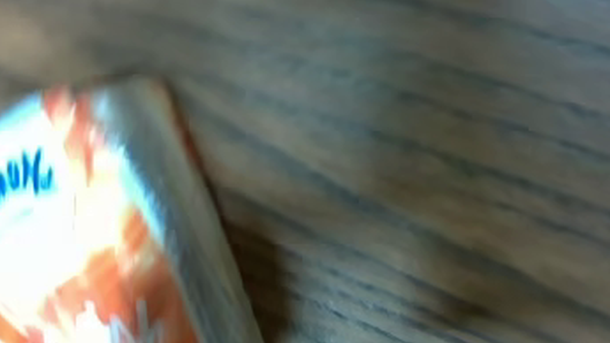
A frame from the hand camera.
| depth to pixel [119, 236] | 0.09 m |
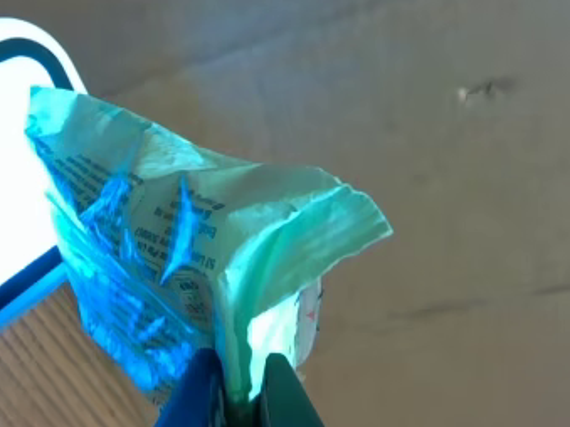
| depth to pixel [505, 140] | 0.22 m |
